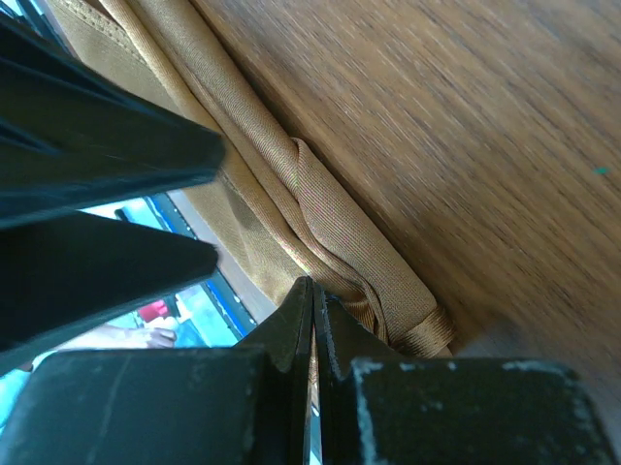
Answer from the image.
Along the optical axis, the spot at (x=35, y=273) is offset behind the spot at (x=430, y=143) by 5 cm.
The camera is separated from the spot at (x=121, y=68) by 16 cm.
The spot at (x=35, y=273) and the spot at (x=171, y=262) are 4 cm apart.
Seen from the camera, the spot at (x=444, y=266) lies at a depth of 10 cm.
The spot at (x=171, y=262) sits 14 cm from the camera.
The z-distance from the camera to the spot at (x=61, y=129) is 9 cm.
